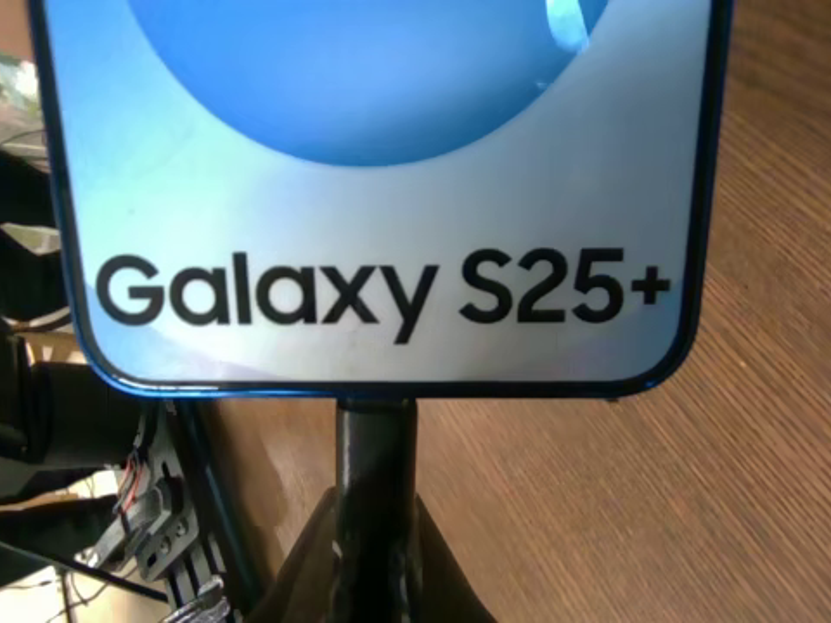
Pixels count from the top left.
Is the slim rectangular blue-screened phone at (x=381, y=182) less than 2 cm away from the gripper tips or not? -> no
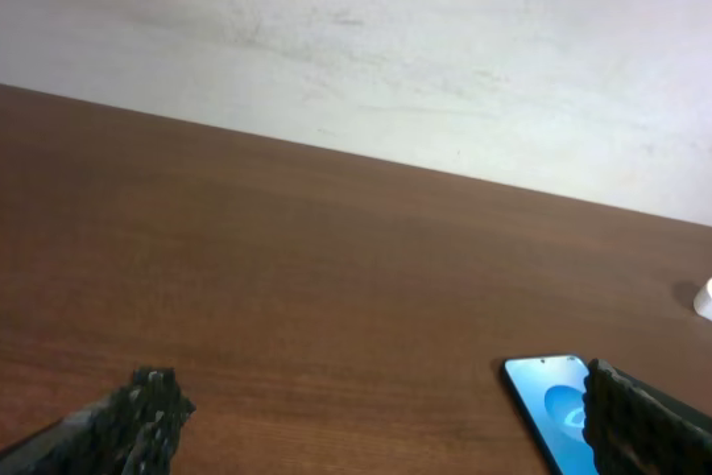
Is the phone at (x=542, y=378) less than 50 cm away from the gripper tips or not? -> yes
